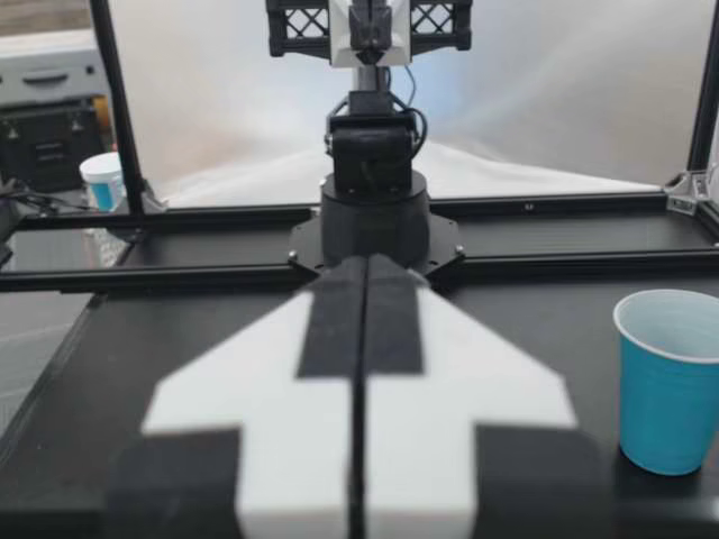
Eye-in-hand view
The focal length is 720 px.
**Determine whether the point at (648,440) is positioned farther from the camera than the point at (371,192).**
Nope

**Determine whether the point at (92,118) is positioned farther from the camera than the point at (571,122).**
Yep

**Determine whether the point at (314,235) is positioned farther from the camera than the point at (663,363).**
Yep

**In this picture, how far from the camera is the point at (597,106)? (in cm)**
About 98.3 cm

